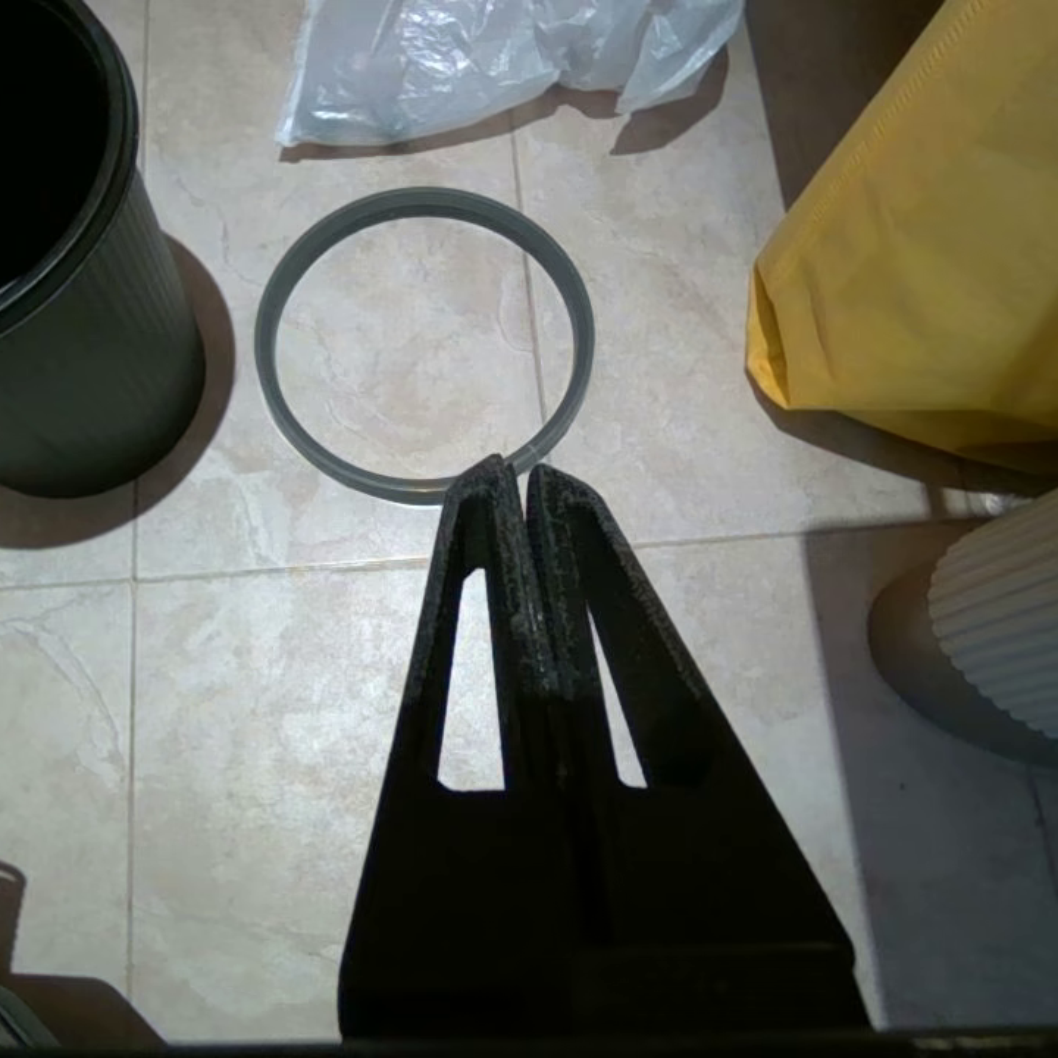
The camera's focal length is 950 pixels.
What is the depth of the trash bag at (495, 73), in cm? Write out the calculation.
Real span ≈ 31.0 cm
Edges: (294, 73), (701, 73)
Span in the image = 701 - 294 = 407 px
Distance = focal length * real span / span in the image = 950 * 31.0 / 407 = 72.4 cm
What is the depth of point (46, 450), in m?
0.59
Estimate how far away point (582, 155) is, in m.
0.77
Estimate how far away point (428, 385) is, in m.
0.72
